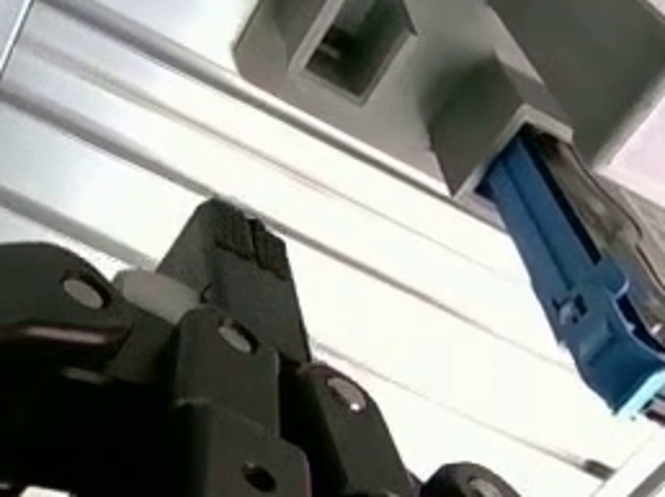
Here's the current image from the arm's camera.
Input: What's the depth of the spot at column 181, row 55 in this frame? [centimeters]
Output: 35.7
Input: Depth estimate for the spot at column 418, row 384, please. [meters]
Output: 0.435
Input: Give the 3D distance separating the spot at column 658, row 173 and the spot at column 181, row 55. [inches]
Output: 7.2
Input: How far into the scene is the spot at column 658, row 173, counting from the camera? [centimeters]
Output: 23.0
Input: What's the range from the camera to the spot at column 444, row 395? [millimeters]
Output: 439
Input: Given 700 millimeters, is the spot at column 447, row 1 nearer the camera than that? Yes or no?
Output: Yes.
